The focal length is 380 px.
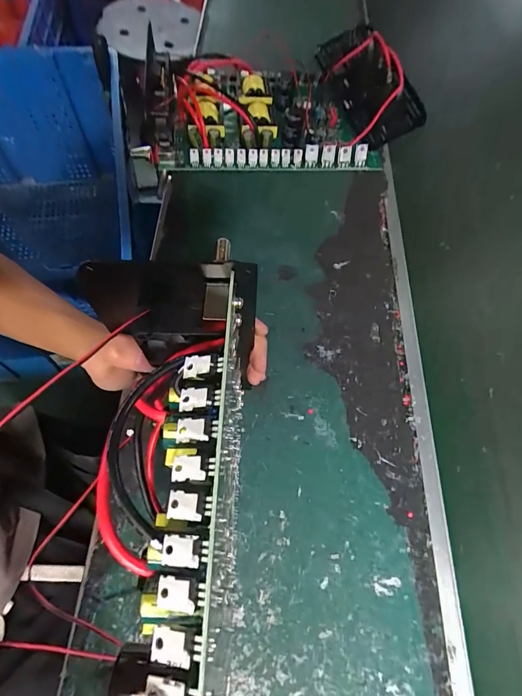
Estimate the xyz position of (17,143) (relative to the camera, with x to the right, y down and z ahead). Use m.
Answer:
(-0.576, -0.484, 0.890)

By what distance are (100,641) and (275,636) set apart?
0.124 m

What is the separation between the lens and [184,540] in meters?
0.136

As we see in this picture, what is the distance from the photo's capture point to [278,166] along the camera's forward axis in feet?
1.543

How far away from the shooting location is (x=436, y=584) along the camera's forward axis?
0.973ft

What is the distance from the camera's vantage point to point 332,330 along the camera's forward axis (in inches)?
15.28

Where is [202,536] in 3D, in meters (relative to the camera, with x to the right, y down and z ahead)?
(-0.021, 0.068, 0.134)

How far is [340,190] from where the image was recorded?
46.9 centimetres

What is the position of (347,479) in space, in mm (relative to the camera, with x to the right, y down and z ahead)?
(75, 113, 324)

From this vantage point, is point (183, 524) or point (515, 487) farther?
point (515, 487)

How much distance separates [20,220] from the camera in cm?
93.8

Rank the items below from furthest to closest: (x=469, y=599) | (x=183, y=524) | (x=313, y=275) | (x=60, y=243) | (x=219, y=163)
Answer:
(x=469, y=599), (x=60, y=243), (x=219, y=163), (x=313, y=275), (x=183, y=524)

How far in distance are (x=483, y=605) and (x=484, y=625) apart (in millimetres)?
51

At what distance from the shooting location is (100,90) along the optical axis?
767mm

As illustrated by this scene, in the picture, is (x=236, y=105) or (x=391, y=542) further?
(x=236, y=105)

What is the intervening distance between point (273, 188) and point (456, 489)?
1.101 m

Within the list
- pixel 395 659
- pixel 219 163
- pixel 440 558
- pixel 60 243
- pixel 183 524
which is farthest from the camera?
pixel 60 243

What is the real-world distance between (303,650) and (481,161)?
742mm

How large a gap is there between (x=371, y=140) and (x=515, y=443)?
0.889 metres

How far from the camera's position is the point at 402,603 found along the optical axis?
0.940 feet

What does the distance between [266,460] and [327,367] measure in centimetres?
10.8

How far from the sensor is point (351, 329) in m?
0.390

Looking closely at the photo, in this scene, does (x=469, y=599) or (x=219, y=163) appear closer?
(x=219, y=163)
